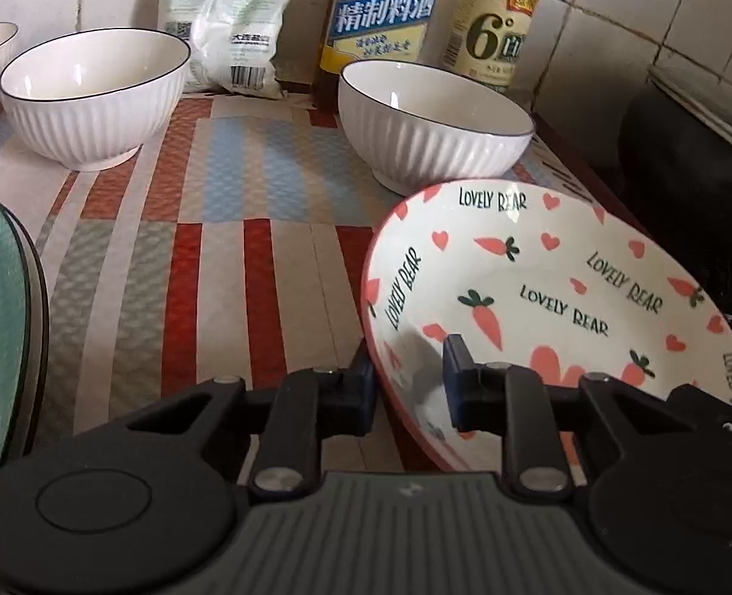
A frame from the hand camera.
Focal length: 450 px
Does the spot at pixel (631, 97) appear closer to the camera than the plate located at (524, 273) in this picture? Format: JSON
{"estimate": false}

What distance separates the white bag located at (228, 2) from the camera? Measure in m. Format: JSON
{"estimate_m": 0.268}

Give the depth of the spot at pixel (625, 535) relative to the camera. Measure in m. Format: JSON
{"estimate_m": 0.046}

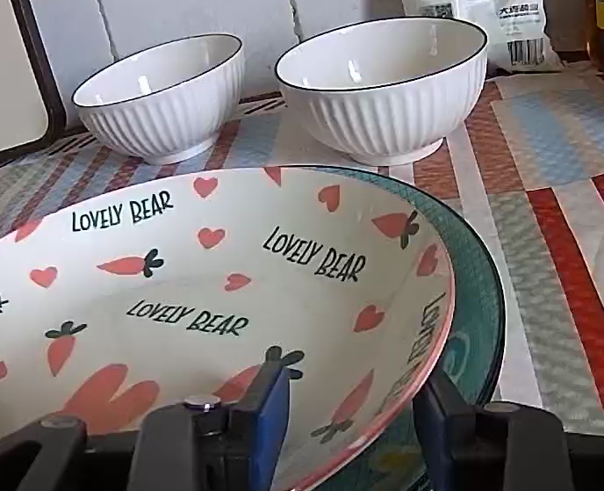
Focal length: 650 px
Does the spot at pixel (141, 195) appear closer to the camera than the spot at pixel (385, 272) in this picture? Format: JSON
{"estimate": false}

What distance separates the spot at pixel (262, 245) from the camera? Measure in m. Format: JSON
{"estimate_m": 0.233}

Give the depth of the spot at pixel (23, 290) relative to the camera. Measure in m. Format: JSON
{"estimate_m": 0.234}

